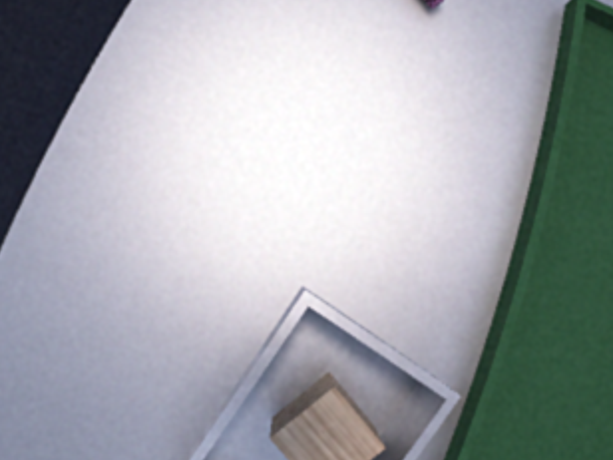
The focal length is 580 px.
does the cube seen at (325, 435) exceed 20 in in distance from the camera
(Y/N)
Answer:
N
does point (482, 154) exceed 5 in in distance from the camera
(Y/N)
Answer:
Y
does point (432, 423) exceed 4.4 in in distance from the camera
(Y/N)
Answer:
Y
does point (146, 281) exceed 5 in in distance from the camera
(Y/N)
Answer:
Y
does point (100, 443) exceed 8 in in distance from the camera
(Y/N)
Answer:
Y
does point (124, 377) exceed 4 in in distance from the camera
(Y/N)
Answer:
Y
